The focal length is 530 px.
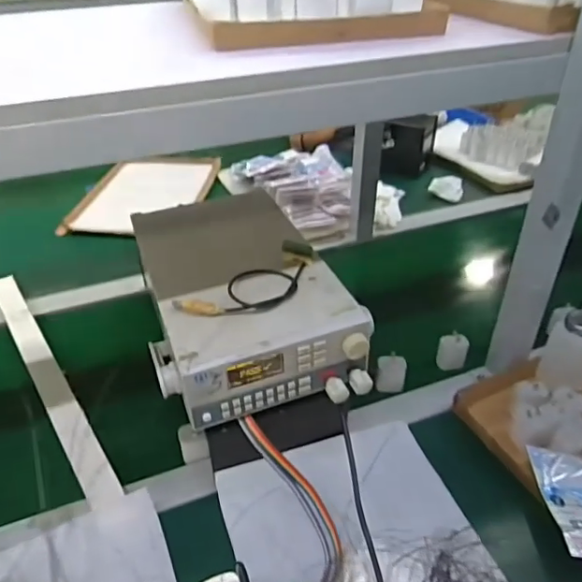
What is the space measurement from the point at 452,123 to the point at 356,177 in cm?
59.3

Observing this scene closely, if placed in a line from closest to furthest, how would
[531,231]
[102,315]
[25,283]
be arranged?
[531,231] < [102,315] < [25,283]

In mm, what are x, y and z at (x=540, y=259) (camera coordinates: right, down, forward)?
(309, -39, 660)

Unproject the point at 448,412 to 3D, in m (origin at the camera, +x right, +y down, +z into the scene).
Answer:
(0.214, 0.165, 0.724)

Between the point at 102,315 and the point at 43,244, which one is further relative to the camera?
the point at 43,244

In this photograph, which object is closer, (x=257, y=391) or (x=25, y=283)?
(x=257, y=391)

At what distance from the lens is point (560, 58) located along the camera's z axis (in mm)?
552

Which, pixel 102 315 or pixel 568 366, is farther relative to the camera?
pixel 102 315

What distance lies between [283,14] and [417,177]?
2.767 feet

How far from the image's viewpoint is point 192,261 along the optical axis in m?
0.700

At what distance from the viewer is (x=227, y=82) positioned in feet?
1.618

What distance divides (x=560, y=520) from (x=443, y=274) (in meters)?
0.465

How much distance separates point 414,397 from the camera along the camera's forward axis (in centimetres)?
72.5

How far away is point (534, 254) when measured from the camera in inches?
26.57

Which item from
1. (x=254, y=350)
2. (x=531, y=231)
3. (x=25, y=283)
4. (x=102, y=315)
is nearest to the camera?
(x=254, y=350)

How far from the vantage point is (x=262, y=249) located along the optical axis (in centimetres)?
71.9

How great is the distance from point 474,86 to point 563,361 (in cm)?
39.7

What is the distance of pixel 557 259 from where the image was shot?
0.656m

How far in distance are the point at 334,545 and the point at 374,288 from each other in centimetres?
59.1

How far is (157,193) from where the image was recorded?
4.138ft

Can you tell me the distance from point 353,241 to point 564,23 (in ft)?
2.044

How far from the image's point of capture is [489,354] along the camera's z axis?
78.6 cm

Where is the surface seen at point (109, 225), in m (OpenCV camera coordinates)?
(-0.389, -0.140, 1.144)
